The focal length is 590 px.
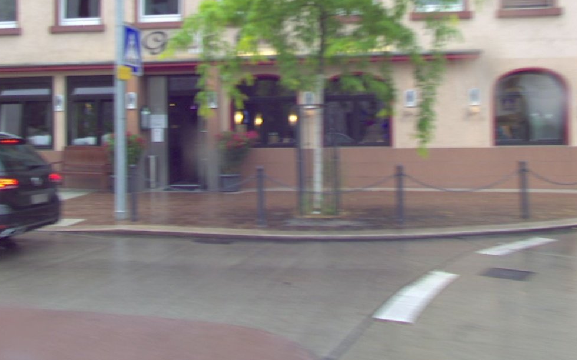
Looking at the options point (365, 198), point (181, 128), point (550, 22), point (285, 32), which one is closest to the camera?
point (285, 32)

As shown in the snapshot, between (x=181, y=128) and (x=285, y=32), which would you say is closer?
(x=285, y=32)

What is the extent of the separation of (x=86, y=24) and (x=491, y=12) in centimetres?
898

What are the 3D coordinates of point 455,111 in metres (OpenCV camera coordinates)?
(3.53, -1.42, 12.50)

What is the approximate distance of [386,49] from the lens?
994cm

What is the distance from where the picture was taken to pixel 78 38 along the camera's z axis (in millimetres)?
12928

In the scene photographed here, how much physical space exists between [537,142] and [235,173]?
6.42m

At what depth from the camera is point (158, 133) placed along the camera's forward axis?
13.5m

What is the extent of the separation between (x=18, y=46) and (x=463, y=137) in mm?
10128

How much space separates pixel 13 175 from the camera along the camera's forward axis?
6.44m

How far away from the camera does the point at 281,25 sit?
9.41 meters

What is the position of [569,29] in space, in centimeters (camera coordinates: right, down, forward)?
(582, -306, 1218)

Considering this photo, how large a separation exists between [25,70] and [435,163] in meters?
9.31

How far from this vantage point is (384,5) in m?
9.15

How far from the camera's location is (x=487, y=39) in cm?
1224

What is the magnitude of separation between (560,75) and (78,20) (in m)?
10.7

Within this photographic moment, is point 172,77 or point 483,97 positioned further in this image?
point 172,77

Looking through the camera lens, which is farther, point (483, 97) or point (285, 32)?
point (483, 97)

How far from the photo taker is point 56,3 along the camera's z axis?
514 inches

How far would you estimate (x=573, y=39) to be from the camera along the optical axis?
40.0 ft

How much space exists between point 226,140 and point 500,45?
6081 mm

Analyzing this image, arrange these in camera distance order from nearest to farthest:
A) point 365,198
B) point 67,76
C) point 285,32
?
point 285,32, point 365,198, point 67,76

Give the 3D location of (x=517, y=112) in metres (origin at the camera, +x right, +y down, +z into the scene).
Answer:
(5.96, -1.73, 15.46)
